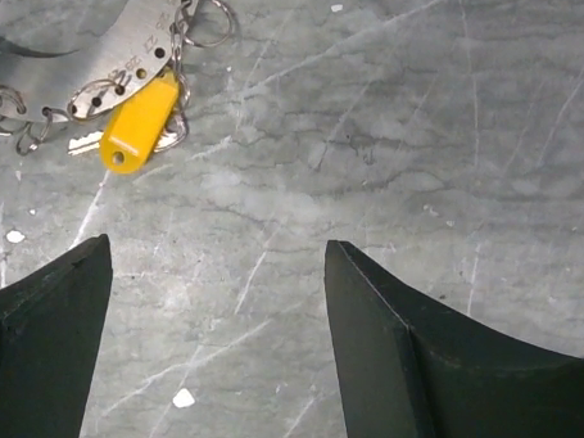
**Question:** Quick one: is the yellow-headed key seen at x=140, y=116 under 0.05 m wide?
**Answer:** Yes

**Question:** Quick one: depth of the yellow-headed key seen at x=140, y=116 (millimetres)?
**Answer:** 229 mm

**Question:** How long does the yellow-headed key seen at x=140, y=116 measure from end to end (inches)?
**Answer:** 1.8 in

